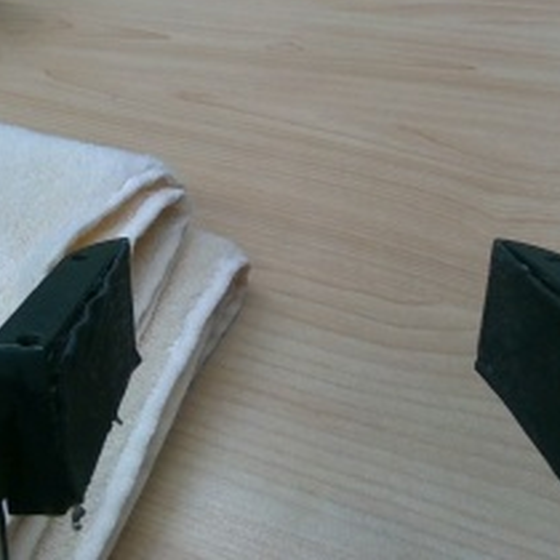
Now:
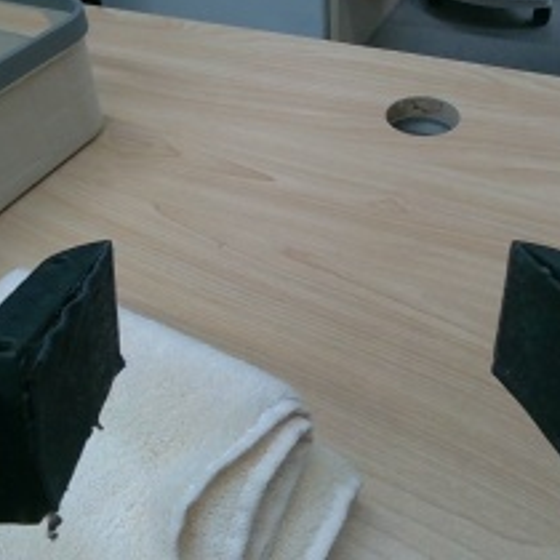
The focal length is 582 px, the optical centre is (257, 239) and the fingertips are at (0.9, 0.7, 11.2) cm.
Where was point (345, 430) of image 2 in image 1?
[238, 236]
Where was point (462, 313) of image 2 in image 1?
[359, 126]
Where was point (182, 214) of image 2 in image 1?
[75, 76]
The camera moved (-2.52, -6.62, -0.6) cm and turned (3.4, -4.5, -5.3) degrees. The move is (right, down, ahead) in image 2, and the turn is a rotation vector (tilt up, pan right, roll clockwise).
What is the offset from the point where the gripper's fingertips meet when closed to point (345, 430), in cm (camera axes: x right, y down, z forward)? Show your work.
In image 1: (238, 236)
Lens distortion: small
With the camera's turn undone = (238, 236) rotated by (-3.4, 4.5, 5.3) degrees = (282, 271)
Shift in y = 271 − 430 = -159 px
Pixels from centre = 271 − 239 = 32 px
Depth = (focal length × move down − pixels from centre × move ahead) / shift = (582 × (-6.62) − 32 × (-0.6)) / (-159) = (-3852.84 − (-19.2)) / (-159) = -3833.64 / (-159) = 24.1 cm
Right of the camera = (x − centre x) × depth / focal length = (345 − 257) × 24.1 / 582 = 3.6 cm
Down from the camera = (y − centre y) × depth / focal length = (430 − 239) × 24.1 / 582 = 7.9 cm
Offset = (right, down, depth) − fingertips = (3.6, 7.9, 24.1) − (0.9, 0.7, 11.2) = (2.7, 7.2, 12.9) cm
Is that point where the fingertips would close? no
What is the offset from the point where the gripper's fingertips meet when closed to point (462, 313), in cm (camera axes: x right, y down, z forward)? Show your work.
In image 1: (359, 126)
Lens distortion: small
With the camera's turn undone = (359, 126) rotated by (-3.4, 4.5, 5.3) degrees = (414, 172)
Shift in y = 172 − 313 = -141 px
Pixels from centre = 172 − 239 = -67 px
Depth = (focal length × move down − pixels from centre × move ahead) / shift = (582 × (-6.62) − (-67) × (-0.6)) / (-141) = (-3852.84 − 40.2) / (-141) = -3893.04 / (-141) = 27.6 cm
Right of the camera = (x − centre x) × depth / focal length = (462 − 257) × 27.6 / 582 = 9.7 cm
Down from the camera = (y − centre y) × depth / focal length = (313 − 239) × 27.6 / 582 = 3.5 cm
Offset = (right, down, depth) − fingertips = (9.7, 3.5, 27.6) − (0.9, 0.7, 11.2) = (8.8, 2.8, 16.4) cm
Is that point where the fingertips would close? no
